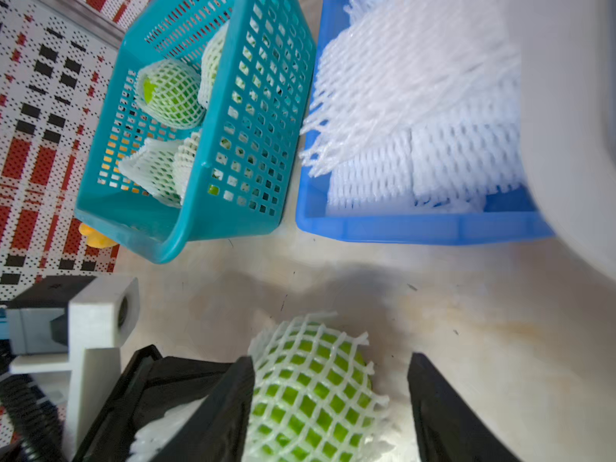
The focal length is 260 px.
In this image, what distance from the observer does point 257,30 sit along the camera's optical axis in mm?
185

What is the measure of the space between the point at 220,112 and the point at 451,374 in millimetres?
200

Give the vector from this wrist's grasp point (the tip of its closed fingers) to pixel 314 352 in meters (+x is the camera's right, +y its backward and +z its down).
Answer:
(-0.003, -0.051, 0.015)

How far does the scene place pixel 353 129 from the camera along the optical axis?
0.118 meters

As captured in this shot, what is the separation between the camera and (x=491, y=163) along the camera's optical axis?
0.384 ft

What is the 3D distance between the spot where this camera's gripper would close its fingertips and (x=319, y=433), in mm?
59

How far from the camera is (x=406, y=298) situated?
0.169m

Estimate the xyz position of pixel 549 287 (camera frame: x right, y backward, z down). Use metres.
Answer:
(0.123, -0.123, 0.027)

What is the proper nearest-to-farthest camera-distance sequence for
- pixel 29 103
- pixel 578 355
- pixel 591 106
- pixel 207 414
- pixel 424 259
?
pixel 591 106 → pixel 207 414 → pixel 578 355 → pixel 424 259 → pixel 29 103

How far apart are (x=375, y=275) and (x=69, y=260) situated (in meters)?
0.662

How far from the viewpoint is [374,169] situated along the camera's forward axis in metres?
0.151

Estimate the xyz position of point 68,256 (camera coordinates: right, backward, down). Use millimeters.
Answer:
(-488, -569, 48)

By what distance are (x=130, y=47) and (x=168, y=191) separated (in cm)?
24.9

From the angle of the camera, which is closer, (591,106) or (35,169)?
(591,106)

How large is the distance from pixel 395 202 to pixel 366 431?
11.9cm

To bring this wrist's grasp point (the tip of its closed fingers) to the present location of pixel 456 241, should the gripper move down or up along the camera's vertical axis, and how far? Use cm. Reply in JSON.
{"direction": "up", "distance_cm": 4.5}

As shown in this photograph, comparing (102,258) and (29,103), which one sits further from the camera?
(102,258)

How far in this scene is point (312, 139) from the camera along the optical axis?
158 mm

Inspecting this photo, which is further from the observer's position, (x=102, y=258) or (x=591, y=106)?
(x=102, y=258)

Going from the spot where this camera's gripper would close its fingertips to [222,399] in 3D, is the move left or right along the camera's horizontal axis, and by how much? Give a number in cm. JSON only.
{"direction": "left", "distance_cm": 3.2}

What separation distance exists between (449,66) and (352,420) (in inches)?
6.34

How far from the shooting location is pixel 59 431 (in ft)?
0.514

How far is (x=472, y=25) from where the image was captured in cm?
8.5

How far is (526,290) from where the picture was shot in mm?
129

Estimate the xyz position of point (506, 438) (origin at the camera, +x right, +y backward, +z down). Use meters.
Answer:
(0.101, -0.125, 0.098)

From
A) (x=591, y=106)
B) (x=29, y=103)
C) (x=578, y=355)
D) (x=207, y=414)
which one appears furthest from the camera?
(x=29, y=103)

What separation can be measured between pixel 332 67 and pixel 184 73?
0.303 metres
